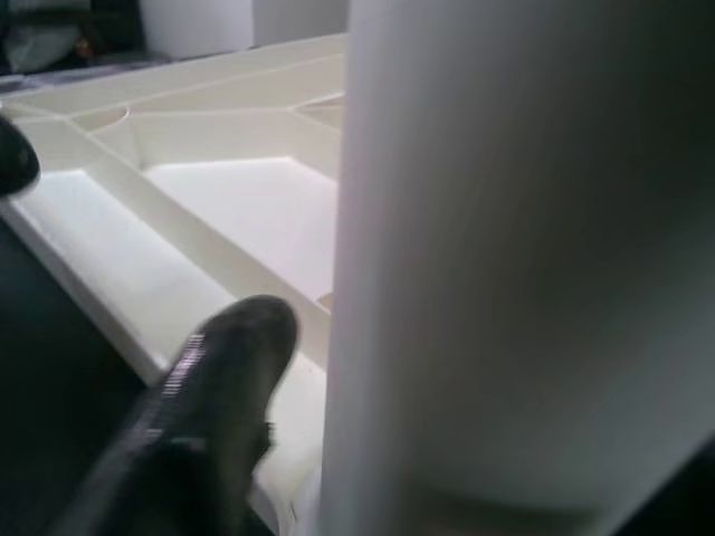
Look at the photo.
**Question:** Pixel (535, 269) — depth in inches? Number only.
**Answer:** 2.1

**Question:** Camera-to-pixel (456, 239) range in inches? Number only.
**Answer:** 2.3

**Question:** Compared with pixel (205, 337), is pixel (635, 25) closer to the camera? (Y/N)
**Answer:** Y

